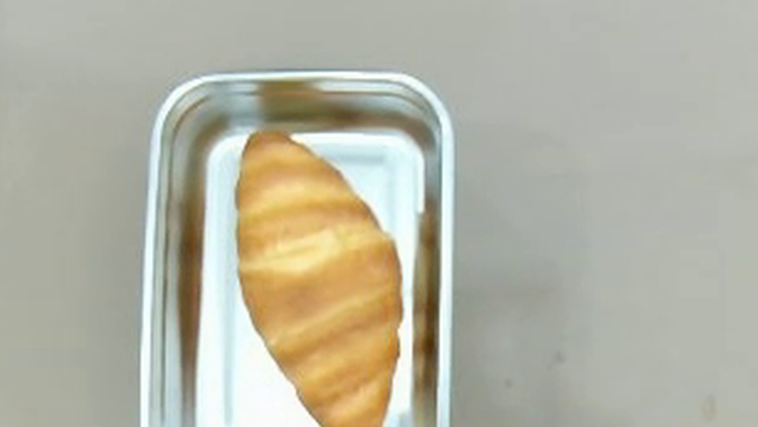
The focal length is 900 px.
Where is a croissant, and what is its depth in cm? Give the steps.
Location: (317, 260)
Opposite edges: (244, 291), (402, 285)
Span in the image = sqrt((402 - 244)^2 + (291 - 285)^2) = 158 px
Physical span ≈ 6.7 cm
Distance from the camera = focal length * physical span / span in the image = 900 * 6.7 / 158 = 38.2 cm
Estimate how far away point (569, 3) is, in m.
0.418
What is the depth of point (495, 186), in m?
0.417
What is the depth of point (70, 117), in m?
0.419
